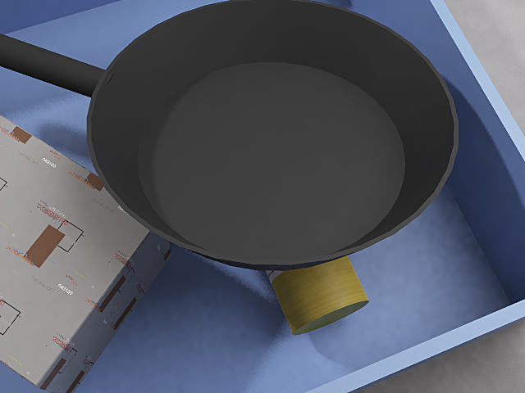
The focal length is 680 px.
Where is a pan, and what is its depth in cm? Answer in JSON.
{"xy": [263, 129], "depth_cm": 49.0}
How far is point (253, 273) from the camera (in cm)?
53.1
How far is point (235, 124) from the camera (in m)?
0.492
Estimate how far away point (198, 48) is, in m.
0.516
